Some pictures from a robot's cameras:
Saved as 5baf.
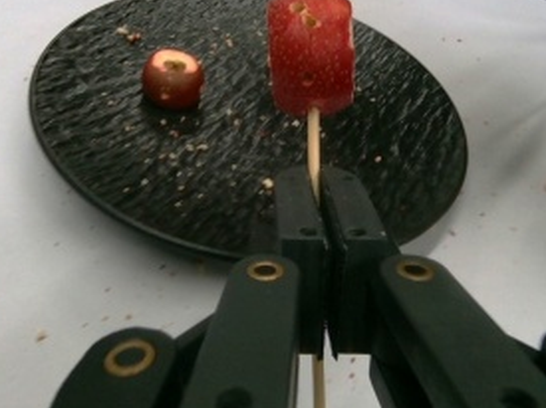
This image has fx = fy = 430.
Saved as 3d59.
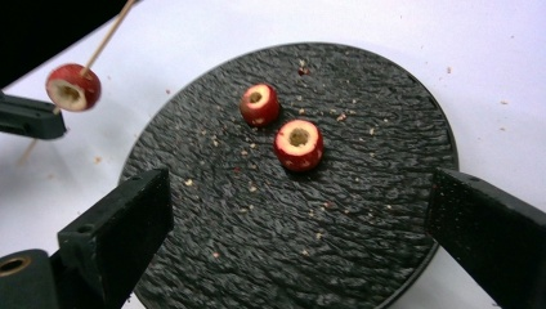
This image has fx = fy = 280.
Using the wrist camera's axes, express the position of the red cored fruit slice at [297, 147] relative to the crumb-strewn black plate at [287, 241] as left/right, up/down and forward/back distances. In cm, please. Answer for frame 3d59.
0.7 to the right, 5.1 up and 1.2 forward
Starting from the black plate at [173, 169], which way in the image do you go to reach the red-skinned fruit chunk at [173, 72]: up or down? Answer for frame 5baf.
up
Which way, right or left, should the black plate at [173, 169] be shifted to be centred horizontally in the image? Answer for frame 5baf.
right
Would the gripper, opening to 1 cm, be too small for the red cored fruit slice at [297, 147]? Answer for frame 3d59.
Yes.
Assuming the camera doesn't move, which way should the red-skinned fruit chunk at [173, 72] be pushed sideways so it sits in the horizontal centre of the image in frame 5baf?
right
